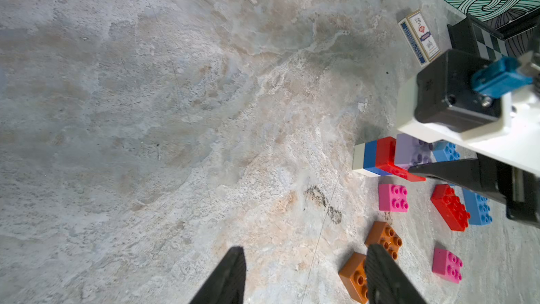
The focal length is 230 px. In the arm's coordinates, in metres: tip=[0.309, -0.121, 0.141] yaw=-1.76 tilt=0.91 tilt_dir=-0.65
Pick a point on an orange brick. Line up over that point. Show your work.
Orange brick: pixel (351, 273)
Going straight down, the gripper lands at: (230, 228)
Offset right in the image ~ 0.127 m
Offset up in the image ~ -0.047 m
Image right, in the arm's axes = (cos(yaw), sin(yaw)) = (cos(-1.76), sin(-1.76)) = (-0.188, -0.982)
Image up, in the arm's axes = (-sin(yaw), cos(yaw)) = (0.982, -0.188)
Move = offset right * image right + offset up * image up = 0.127 * (-0.188, -0.982) + (-0.047) * (0.982, -0.188) = (-0.070, -0.116) m
Target = tip + move = (0.309, -0.121) + (-0.070, -0.116) = (0.239, -0.237) m
Distance to move = sqrt((-0.070)**2 + (-0.116)**2) = 0.135 m
Lined up to begin with (within 0.02 m)? 0.135 >= 0.02, so no
